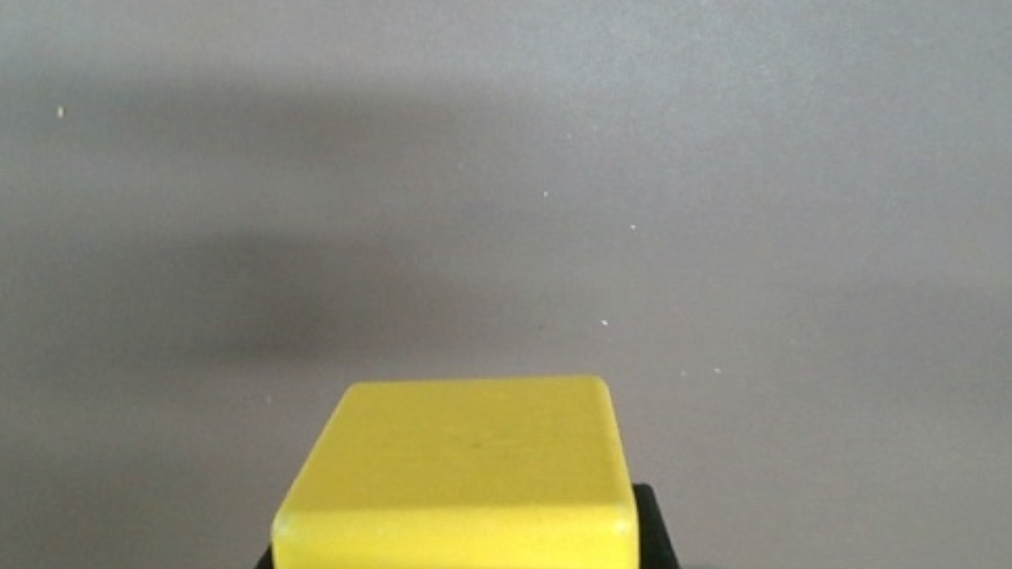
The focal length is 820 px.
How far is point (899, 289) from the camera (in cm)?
37.7
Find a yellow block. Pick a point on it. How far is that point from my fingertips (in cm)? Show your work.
Where the fingertips would meet: at (478, 523), depth ≈ 16.4 cm
Yellow block: at (458, 527), depth ≈ 11.1 cm
Forward = object depth - fingertip depth = 11.1 - 16.4 = -5.3 cm
Right of the fingertips ≈ 0.1 cm
Down from the fingertips ≈ -1.9 cm
Distance = √(forward² + right² + down²) = √((-5.3)² + 0.1² + (-1.9)²) = 5.6 cm
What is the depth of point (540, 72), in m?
0.352
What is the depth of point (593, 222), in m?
0.365
